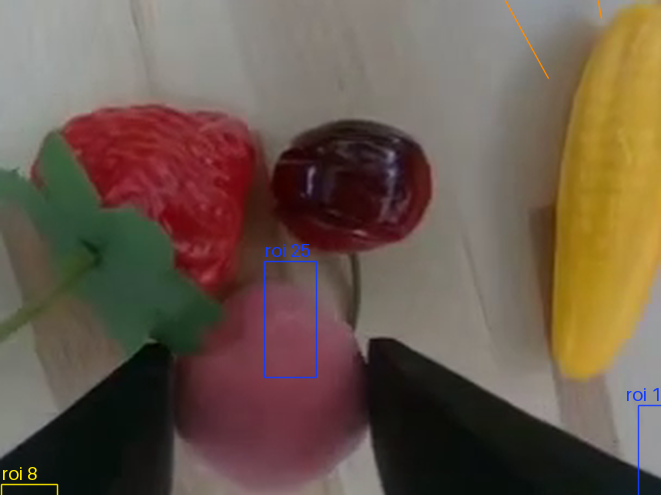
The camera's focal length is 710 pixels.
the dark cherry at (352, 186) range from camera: 10 centimeters
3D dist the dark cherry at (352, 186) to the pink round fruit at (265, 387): 3 centimeters
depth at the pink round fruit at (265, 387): 10 centimeters
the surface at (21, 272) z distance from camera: 11 centimeters
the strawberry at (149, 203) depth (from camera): 9 centimeters
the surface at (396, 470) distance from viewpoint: 10 centimeters
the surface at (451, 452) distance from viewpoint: 8 centimeters
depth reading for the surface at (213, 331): 10 centimeters
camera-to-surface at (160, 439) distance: 8 centimeters
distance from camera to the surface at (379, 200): 11 centimeters
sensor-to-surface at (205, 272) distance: 9 centimeters
